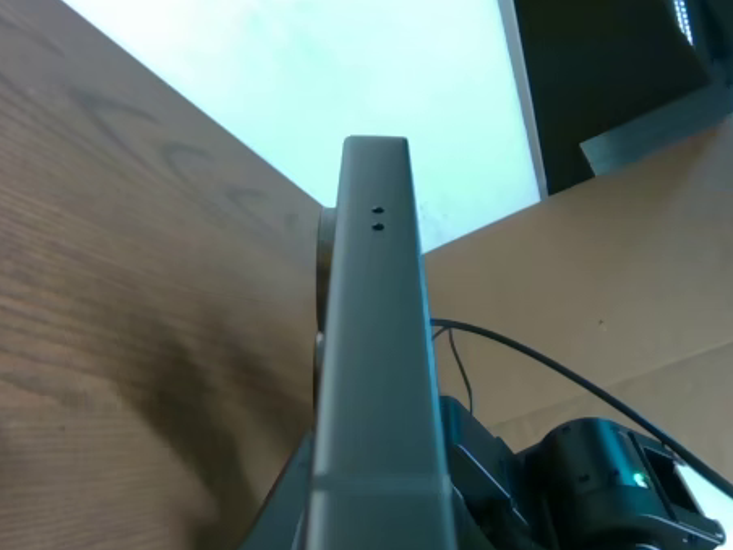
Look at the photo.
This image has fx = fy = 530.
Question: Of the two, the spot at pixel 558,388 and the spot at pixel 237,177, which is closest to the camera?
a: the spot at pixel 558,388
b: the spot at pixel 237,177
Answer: b

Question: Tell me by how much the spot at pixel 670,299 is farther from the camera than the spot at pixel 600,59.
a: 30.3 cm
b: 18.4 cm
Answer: b

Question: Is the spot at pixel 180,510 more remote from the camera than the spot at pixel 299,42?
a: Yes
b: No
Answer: b

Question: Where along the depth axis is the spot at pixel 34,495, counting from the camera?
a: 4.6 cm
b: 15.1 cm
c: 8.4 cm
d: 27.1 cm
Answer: d

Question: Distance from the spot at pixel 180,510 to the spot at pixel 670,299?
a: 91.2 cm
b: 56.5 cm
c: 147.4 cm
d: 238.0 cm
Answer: a

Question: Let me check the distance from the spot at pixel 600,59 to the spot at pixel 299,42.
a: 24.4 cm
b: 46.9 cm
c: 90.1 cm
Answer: b

